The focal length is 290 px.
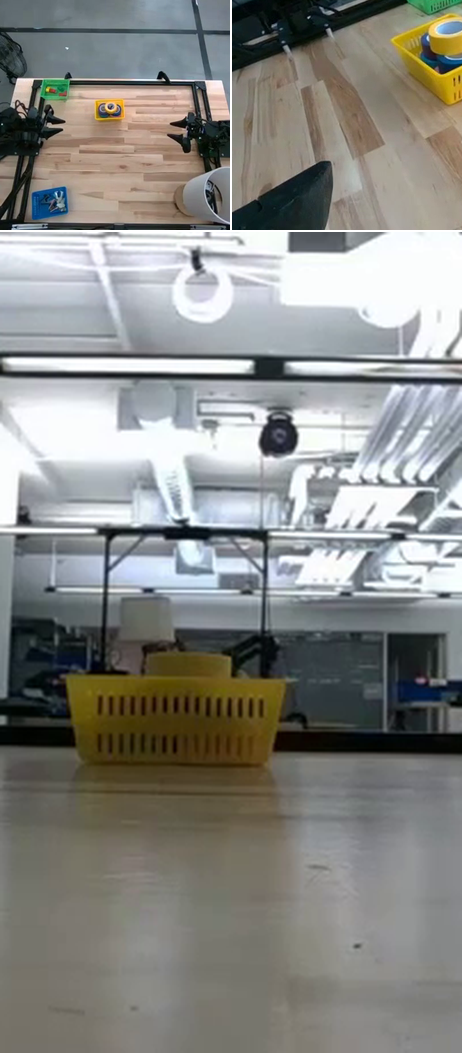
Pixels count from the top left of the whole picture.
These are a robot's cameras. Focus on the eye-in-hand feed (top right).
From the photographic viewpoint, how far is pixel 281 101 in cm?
53.3

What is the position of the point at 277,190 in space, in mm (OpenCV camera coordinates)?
(-19, 21, 83)

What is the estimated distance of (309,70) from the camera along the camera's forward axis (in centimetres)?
60.1

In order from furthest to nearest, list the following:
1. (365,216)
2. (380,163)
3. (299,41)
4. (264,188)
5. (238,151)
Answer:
(299,41)
(238,151)
(264,188)
(380,163)
(365,216)

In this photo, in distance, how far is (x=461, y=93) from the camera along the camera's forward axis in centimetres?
35.5

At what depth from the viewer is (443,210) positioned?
256mm

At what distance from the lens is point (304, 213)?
82 millimetres

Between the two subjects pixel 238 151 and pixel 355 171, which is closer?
pixel 355 171

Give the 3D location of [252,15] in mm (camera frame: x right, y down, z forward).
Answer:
(-329, -351, 1103)

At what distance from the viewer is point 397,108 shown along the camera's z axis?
1.311 feet

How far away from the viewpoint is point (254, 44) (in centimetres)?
76.8

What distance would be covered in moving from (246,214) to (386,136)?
30.3 centimetres

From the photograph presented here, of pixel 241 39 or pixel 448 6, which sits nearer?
pixel 448 6

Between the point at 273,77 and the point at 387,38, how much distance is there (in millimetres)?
246

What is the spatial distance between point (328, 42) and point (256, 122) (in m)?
0.27

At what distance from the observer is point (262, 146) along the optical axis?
0.44 m

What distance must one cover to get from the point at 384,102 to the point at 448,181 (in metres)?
0.17
